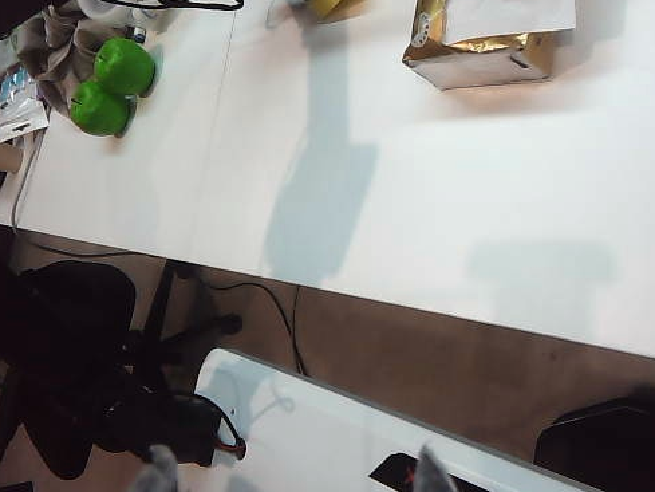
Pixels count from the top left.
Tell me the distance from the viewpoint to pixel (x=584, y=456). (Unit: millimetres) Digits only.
1017
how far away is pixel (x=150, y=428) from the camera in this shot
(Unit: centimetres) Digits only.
56.8
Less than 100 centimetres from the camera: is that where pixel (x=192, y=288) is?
no
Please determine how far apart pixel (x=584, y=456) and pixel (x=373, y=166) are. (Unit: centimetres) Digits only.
74.8
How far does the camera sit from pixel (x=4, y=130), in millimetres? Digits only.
1344
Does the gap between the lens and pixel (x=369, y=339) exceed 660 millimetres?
yes
